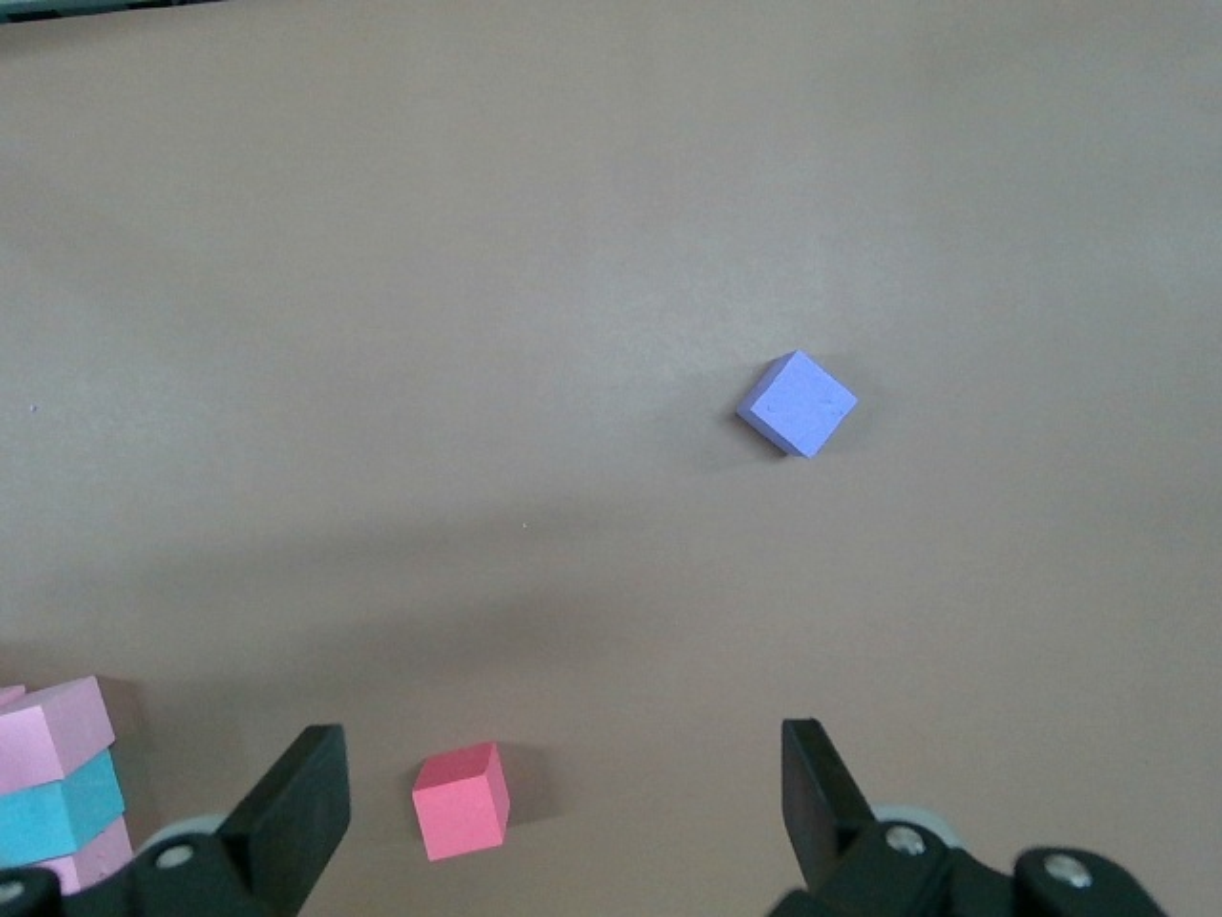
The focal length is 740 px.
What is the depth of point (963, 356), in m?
0.617
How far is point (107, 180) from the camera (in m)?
0.596
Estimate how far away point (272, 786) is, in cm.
12.3
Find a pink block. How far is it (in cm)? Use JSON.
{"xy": [461, 793], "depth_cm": 57.3}
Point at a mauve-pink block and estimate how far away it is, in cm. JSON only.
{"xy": [79, 870], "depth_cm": 56.6}
